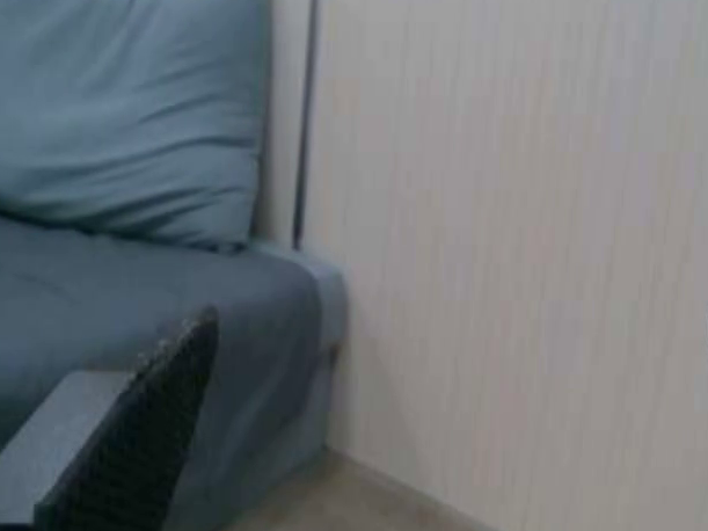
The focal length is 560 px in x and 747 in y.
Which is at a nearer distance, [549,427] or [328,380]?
[549,427]

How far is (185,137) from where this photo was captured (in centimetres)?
105.7

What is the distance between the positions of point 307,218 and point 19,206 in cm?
48.7

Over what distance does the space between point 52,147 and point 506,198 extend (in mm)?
774

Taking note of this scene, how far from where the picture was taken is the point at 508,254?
927 millimetres

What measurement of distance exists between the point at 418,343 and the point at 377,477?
22.5 centimetres

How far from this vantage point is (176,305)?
2.571ft

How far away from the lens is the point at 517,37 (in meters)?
0.884

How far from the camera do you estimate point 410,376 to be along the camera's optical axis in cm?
105.1

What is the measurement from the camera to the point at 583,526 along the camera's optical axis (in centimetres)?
90.0

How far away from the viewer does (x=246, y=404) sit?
34.33 inches

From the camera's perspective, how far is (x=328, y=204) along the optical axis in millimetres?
1111

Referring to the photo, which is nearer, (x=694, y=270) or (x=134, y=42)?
(x=694, y=270)

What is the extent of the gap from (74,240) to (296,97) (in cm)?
42.9

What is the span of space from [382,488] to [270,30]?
0.698 metres

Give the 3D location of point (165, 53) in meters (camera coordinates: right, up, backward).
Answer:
(-0.343, 0.290, -1.098)

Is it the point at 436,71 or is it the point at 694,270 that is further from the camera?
the point at 436,71

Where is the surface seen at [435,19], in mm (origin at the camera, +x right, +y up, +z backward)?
(137, 309, -957)

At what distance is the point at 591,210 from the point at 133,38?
0.853m

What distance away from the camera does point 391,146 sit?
1.025 metres

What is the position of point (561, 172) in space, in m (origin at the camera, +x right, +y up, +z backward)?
(0.325, 0.110, -0.866)
